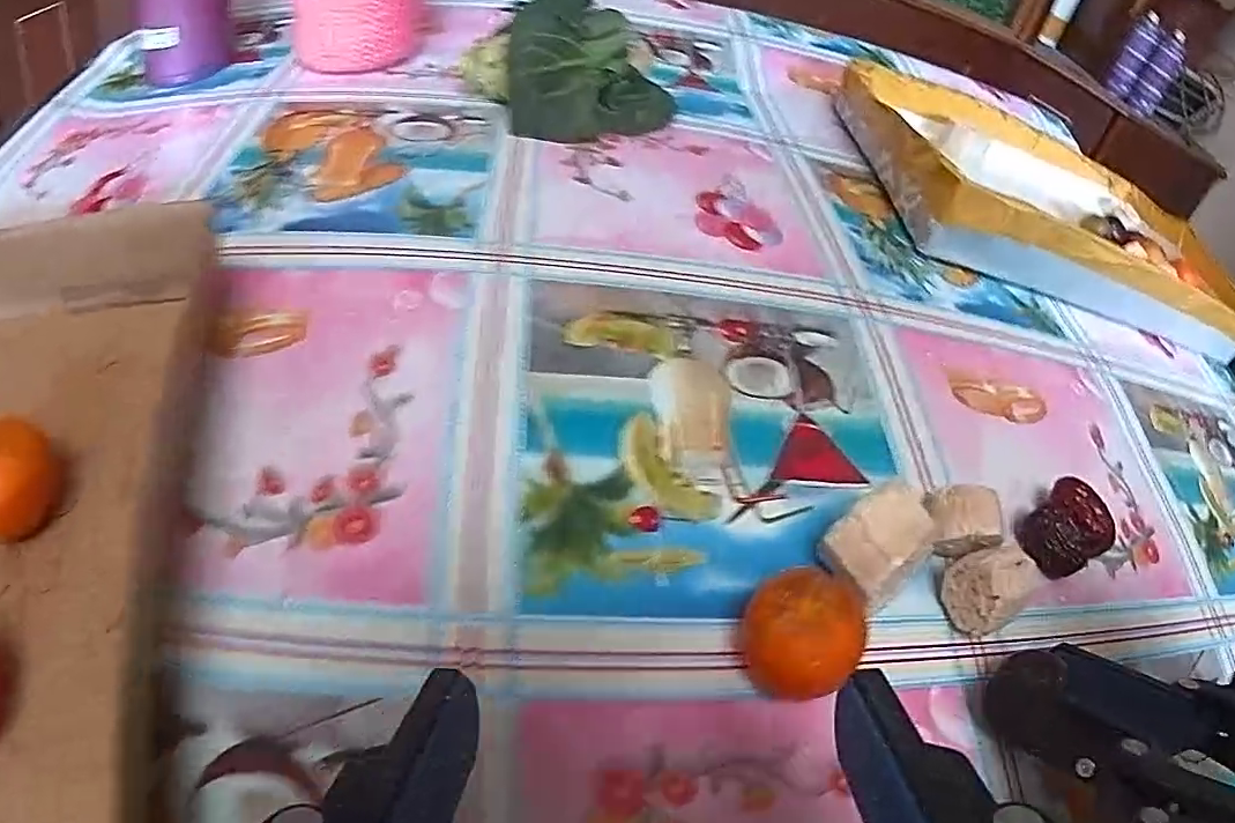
Along the image's vertical axis, the orange near (803, 632) is displaced from the cardboard tray near (84, 364) in this direction: down.
If the cardboard tray near (84, 364) were picked up and set down at the orange near (803, 632), it would have traveled across the image to the right.
